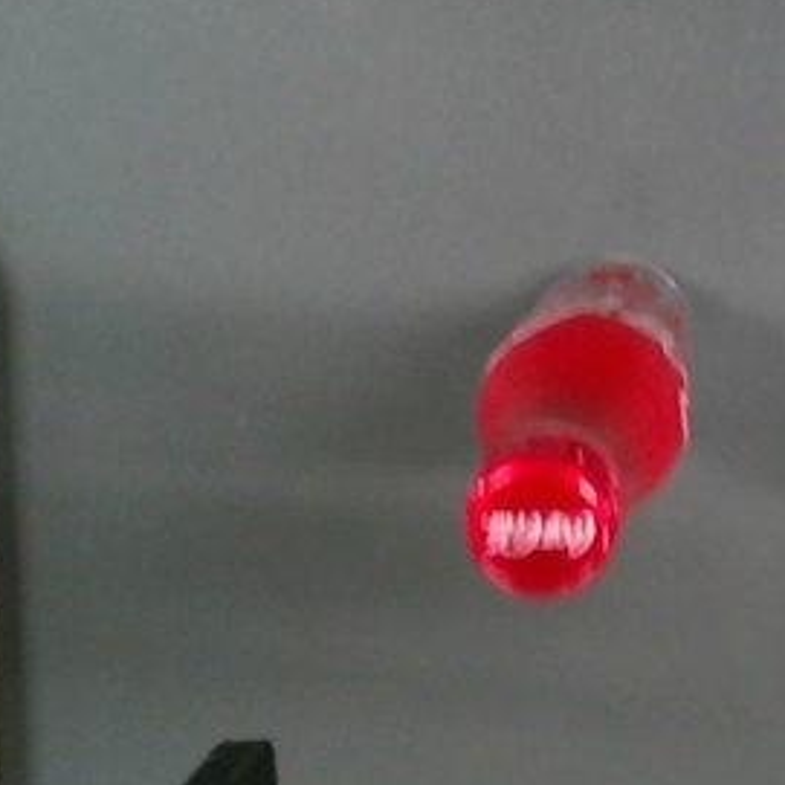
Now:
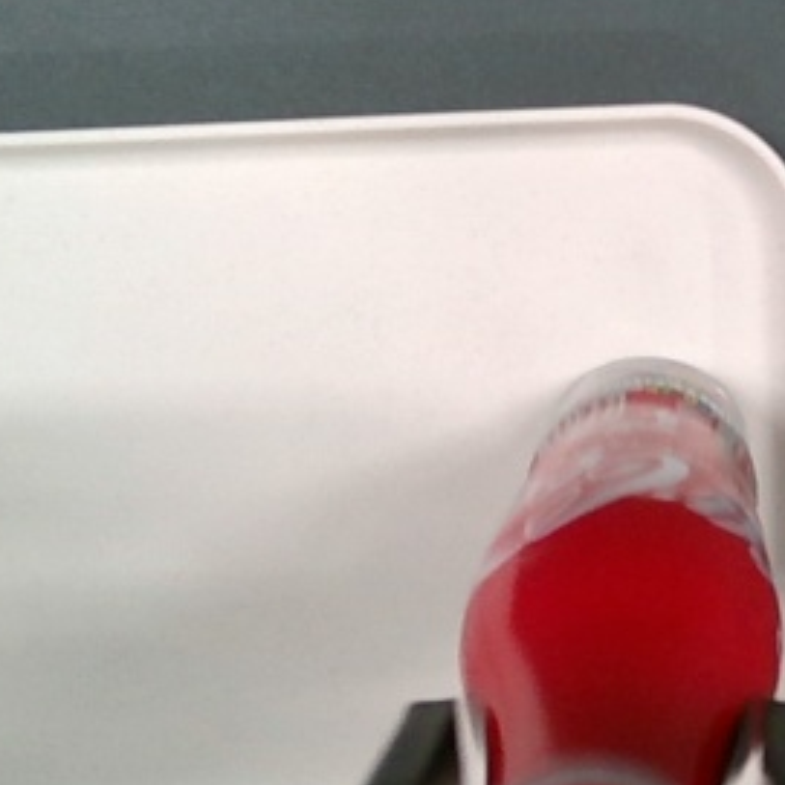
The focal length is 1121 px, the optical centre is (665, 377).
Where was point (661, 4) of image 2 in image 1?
out of view
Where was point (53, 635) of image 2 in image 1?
out of view
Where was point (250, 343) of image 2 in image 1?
out of view
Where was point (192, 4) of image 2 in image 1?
out of view
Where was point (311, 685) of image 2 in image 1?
out of view
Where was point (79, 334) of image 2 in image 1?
out of view
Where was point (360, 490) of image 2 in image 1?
out of view
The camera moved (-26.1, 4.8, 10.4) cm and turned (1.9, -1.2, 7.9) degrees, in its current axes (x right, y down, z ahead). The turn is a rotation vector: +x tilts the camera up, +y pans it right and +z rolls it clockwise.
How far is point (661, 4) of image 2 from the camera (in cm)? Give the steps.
Same point in image 1: out of view, so can't triangulate
Estimated depth ≈ 26.8 cm
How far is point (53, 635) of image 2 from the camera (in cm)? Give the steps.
Same point in image 1: out of view, so can't triangulate
Estimated depth ≈ 29.5 cm
